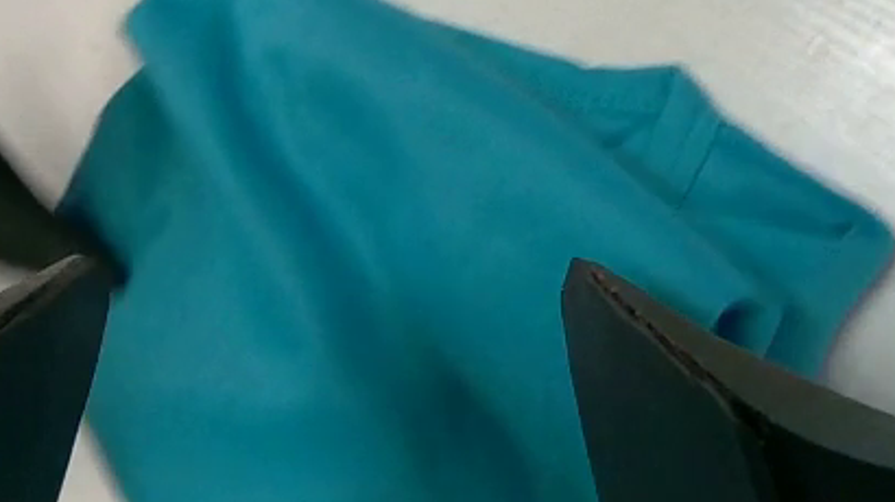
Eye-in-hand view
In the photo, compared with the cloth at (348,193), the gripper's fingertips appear lower.
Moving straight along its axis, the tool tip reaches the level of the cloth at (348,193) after 6.3 centimeters.
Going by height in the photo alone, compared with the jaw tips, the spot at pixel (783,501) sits lower.
